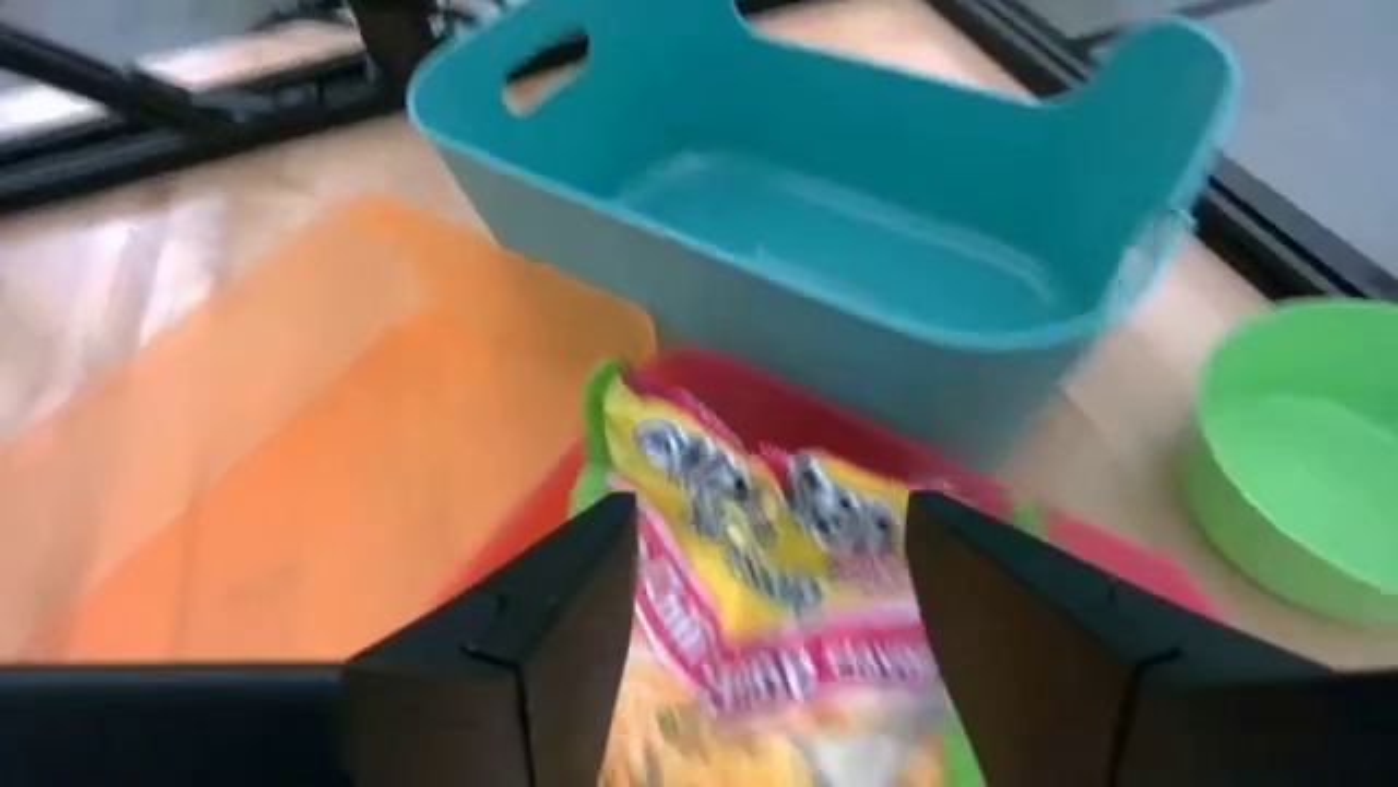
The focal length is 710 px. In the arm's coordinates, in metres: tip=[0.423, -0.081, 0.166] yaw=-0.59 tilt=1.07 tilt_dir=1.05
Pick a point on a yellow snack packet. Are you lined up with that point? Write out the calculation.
Yellow snack packet: at (754, 558)
Going straight down, the gripper lands at: (786, 665)
Offset right in the image ≈ -0.006 m
Offset up in the image ≈ 0.026 m
Image right, in the arm's axes = (cos(yaw), sin(yaw)) = (cos(-0.59), sin(-0.59)) = (0.831, -0.556)
Image up, in the arm's axes = (-sin(yaw), cos(yaw)) = (0.556, 0.831)
Move = offset right × image right + offset up × image up = -0.006 × (0.831, -0.556) + 0.026 × (0.556, 0.831) = (0.009, 0.025) m
New position = tip + move = (0.423, -0.081) + (0.009, 0.025) = (0.432, -0.056) m
Distance to move = √(0.009² + 0.025²) = 0.027 m
Lined up (within 0.02 m)? 0.027 ≥ 0.02, so no
